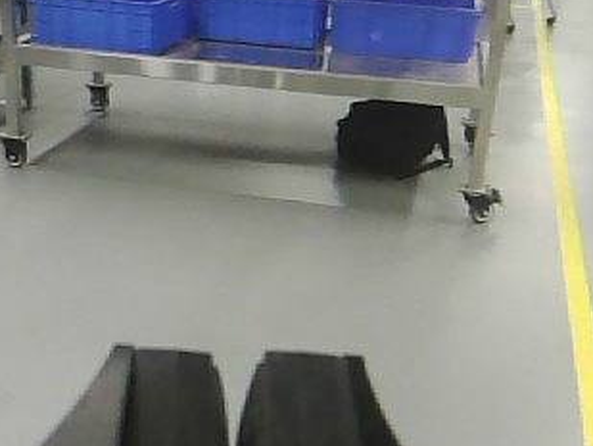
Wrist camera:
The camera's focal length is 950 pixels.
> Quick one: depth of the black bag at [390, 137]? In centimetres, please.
~297.2 cm.
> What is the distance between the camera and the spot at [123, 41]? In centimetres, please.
~270.3 cm.
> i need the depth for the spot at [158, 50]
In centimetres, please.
~274.8 cm.
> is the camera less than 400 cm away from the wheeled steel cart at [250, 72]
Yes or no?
Yes.
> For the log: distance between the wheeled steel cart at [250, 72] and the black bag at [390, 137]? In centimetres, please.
~56.0 cm.
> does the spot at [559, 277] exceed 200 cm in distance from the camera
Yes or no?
Yes.
